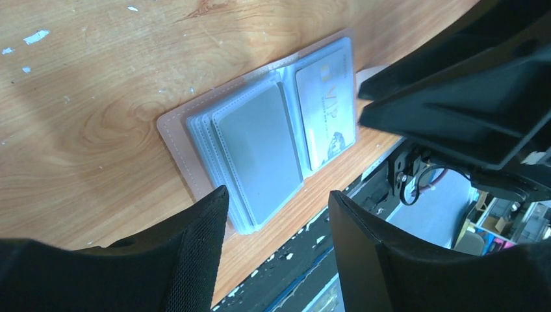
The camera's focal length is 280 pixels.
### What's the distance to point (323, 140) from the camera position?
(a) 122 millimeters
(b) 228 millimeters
(b)

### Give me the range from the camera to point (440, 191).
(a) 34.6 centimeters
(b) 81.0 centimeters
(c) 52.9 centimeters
(c)

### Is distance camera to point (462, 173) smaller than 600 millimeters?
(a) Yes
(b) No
(a)

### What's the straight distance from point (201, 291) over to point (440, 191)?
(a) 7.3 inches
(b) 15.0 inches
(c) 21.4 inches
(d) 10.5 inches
(c)

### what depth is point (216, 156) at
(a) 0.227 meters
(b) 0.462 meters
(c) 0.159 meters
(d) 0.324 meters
(c)

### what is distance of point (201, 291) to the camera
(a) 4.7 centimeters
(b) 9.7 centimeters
(b)

